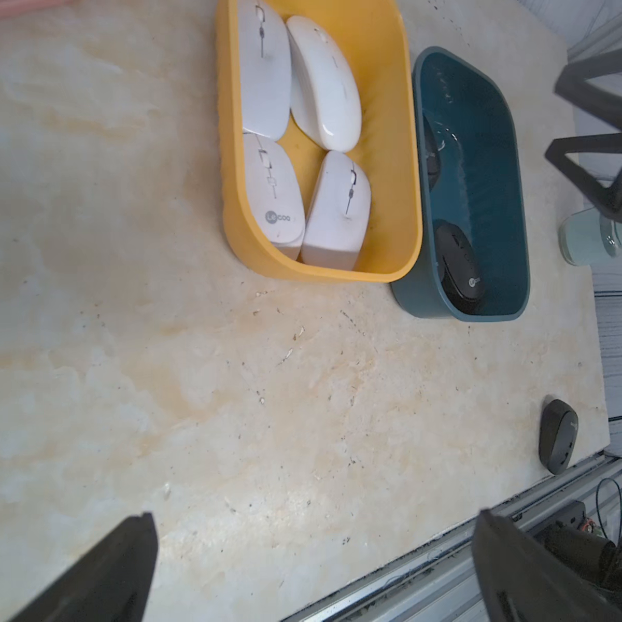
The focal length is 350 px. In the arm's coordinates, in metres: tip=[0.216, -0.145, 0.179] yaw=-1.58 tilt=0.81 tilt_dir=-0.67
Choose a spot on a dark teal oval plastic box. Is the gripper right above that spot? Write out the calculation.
Dark teal oval plastic box: at (474, 199)
Where the gripper would land: (168, 438)
Gap right in the picture ≈ 0.329 m
Gap up in the picture ≈ 0.233 m
Picture right, in the arm's axes = (cos(yaw), sin(yaw)) = (cos(-1.58), sin(-1.58)) = (-0.009, -1.000)
Picture up, in the arm's axes = (-sin(yaw), cos(yaw)) = (1.000, -0.009)
Move = gap right * picture right + gap up * picture up = 0.329 * (-0.009, -1.000) + 0.233 * (1.000, -0.009) = (0.230, -0.331) m
Target = tip + move = (0.216, -0.145) + (0.230, -0.331) = (0.446, -0.476) m
Length of the move = sqrt(0.230^2 + (-0.331)^2) = 0.403 m
Lined up (within 0.02 m)? 0.403 >= 0.02, so no
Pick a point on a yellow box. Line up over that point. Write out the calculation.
Yellow box: at (363, 24)
Where the gripper would land: (168, 438)
Gap right in the picture ≈ 0.133 m
Gap up in the picture ≈ 0.320 m
Picture right, in the arm's axes = (cos(yaw), sin(yaw)) = (cos(-1.58), sin(-1.58)) = (-0.009, -1.000)
Picture up, in the arm's axes = (-sin(yaw), cos(yaw)) = (1.000, -0.009)
Move = gap right * picture right + gap up * picture up = 0.133 * (-0.009, -1.000) + 0.320 * (1.000, -0.009) = (0.319, -0.136) m
Target = tip + move = (0.216, -0.145) + (0.319, -0.136) = (0.535, -0.281) m
Length of the move = sqrt(0.319^2 + (-0.136)^2) = 0.347 m
Lined up before the move (within 0.02 m)? 0.347 >= 0.02, so no
